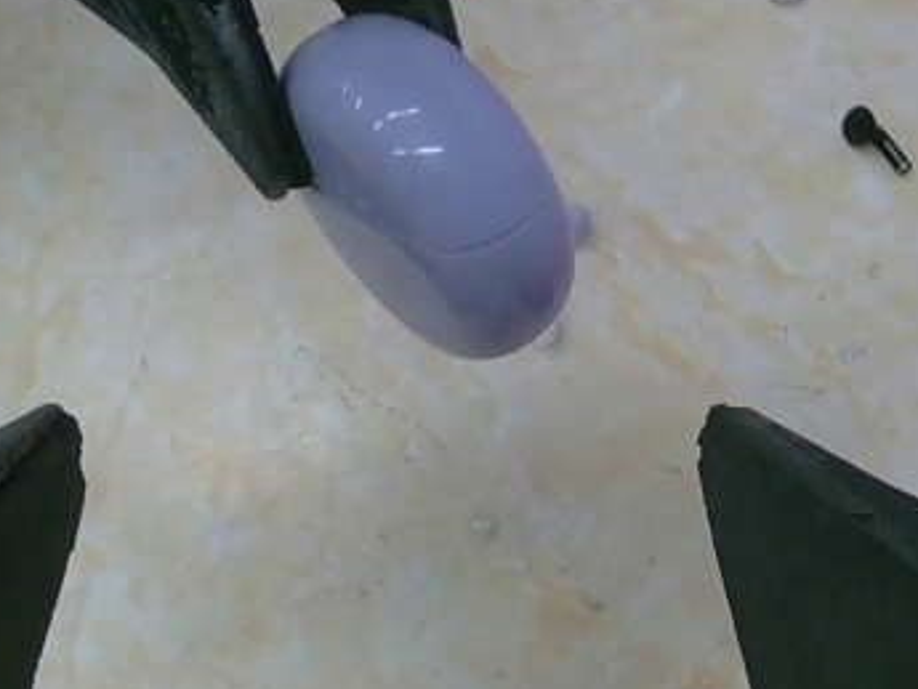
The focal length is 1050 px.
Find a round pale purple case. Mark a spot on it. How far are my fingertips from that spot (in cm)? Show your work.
Where the fingertips would meet: pixel (399, 429), depth: about 14.9 cm
Round pale purple case: pixel (435, 198), depth: about 12.0 cm
Ahead = object depth - fingertip depth = 12.0 - 14.9 = -2.9 cm
Right of the fingertips: about 0.5 cm
Down from the fingertips: about -3.0 cm
Straight-line distance = sqrt(ahead^2 + right^2 + down^2) = sqrt((-2.9)^2 + 0.5^2 + (-3.0)^2) = 4.2 cm
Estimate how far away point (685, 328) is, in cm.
38.2
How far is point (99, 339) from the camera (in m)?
0.398
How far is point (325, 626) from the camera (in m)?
0.334
